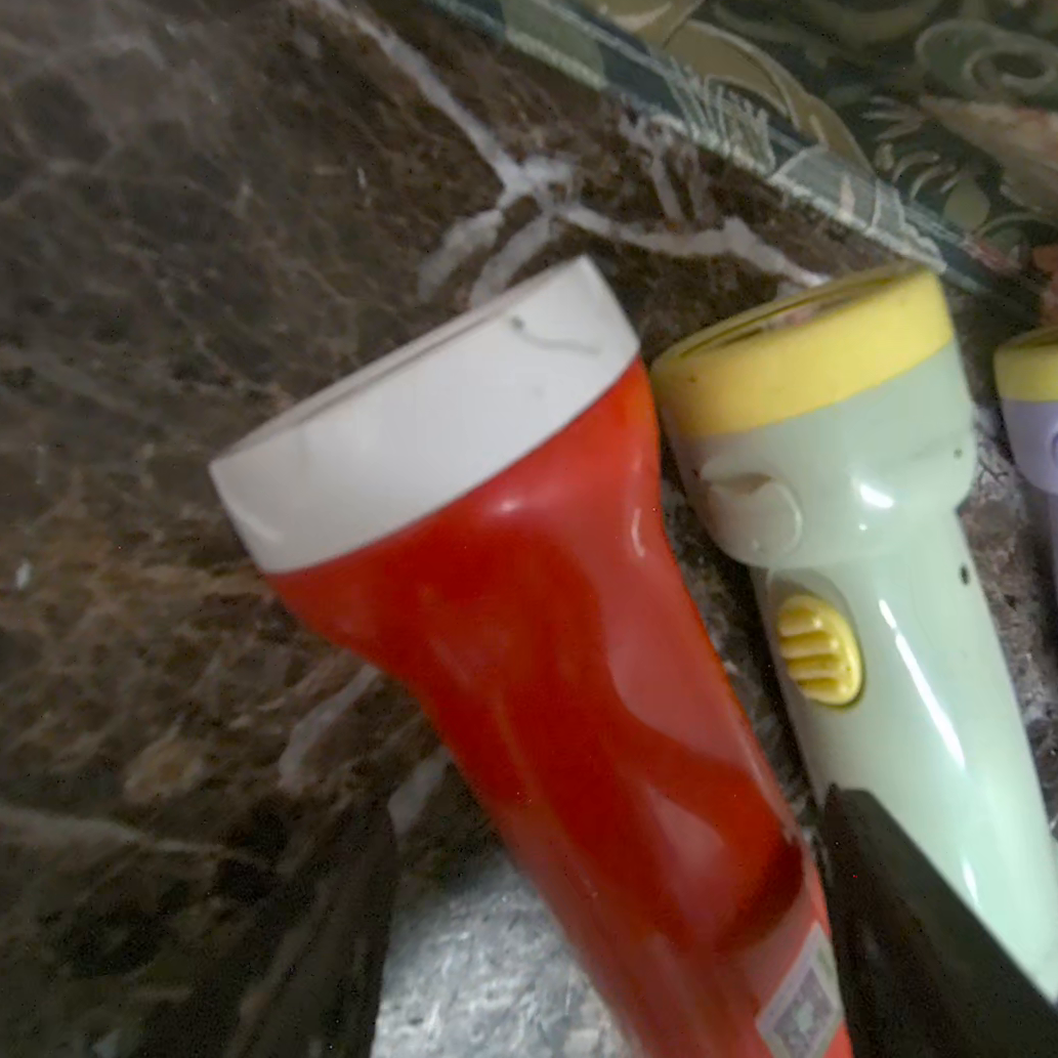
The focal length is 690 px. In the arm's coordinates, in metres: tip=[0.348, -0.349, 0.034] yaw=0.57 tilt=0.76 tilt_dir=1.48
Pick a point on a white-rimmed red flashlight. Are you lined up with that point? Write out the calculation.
White-rimmed red flashlight: at (536, 626)
Where the gripper would land if it went straight down: (604, 832)
Gap right in the image ≈ -0.020 m
Gap up in the image ≈ 0.030 m
Image right, in the arm's axes = (cos(yaw), sin(yaw)) = (cos(0.57), sin(0.57)) = (0.842, 0.540)
Image up, in the arm's axes = (-sin(yaw), cos(yaw)) = (-0.540, 0.842)
Move = gap right × image right + gap up × image up = -0.020 × (0.842, 0.540) + 0.030 × (-0.540, 0.842) = (-0.033, 0.014) m
New position = tip + move = (0.348, -0.349) + (-0.033, 0.014) = (0.315, -0.335) m
Distance to move = √((-0.033)² + 0.014²) = 0.036 m
Lined up (within 0.02 m)? 0.036 ≥ 0.02, so no
